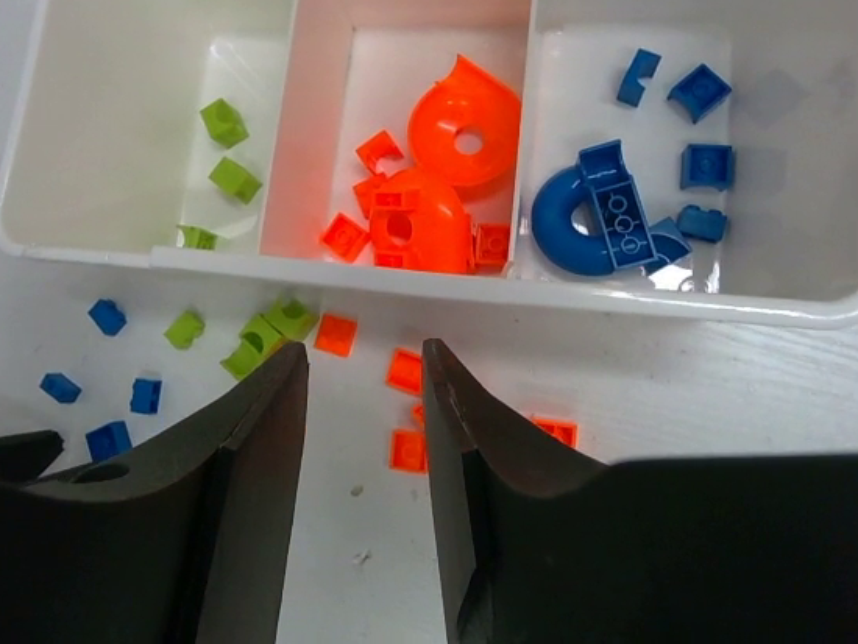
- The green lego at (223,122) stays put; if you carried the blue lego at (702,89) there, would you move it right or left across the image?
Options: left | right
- left
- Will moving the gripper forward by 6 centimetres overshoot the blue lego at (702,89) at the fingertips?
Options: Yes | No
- No
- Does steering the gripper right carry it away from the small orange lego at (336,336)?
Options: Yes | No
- Yes
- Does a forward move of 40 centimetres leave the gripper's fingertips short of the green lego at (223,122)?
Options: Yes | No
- No
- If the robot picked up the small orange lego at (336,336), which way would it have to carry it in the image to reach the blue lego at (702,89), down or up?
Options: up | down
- up
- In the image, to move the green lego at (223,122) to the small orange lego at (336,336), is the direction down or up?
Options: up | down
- down
